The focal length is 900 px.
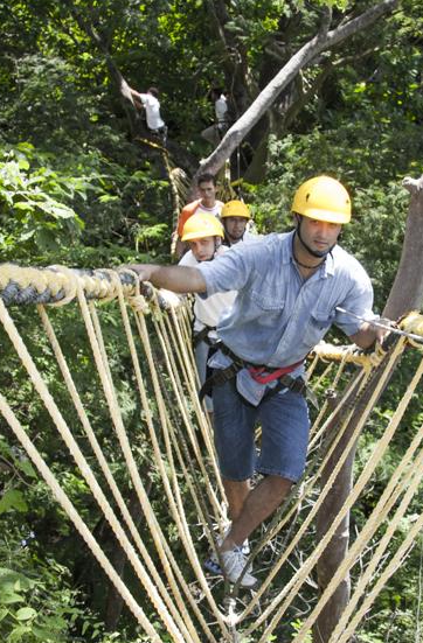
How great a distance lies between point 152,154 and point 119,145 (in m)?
1.09

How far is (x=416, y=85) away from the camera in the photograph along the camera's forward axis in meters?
7.97

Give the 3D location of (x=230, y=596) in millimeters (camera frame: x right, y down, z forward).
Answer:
(67, 943, 3097)

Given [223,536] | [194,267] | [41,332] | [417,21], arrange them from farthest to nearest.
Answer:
[417,21], [41,332], [223,536], [194,267]

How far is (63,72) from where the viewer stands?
6950 mm

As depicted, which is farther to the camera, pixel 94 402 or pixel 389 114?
pixel 389 114

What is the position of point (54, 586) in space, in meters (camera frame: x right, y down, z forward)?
(-0.52, 0.88, 3.03)

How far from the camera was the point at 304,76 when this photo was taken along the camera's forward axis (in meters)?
8.49

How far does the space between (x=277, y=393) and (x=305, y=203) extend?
0.61m

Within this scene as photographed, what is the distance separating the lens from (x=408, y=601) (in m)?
5.43

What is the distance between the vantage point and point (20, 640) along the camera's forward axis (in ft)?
6.62

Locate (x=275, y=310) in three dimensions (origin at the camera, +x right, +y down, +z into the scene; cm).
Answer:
(17, -3, 244)

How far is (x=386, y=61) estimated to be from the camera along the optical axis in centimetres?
793

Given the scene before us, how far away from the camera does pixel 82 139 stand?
6850 millimetres

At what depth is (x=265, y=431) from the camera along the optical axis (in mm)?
2626

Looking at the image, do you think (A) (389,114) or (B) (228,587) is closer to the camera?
(B) (228,587)

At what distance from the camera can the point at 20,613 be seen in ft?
6.44

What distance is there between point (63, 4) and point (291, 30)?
206 centimetres

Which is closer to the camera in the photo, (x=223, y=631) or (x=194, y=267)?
(x=194, y=267)

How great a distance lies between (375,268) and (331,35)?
1603mm

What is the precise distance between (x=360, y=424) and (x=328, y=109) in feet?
24.3

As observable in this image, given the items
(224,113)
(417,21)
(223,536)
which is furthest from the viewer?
(224,113)

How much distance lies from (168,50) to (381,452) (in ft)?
26.6
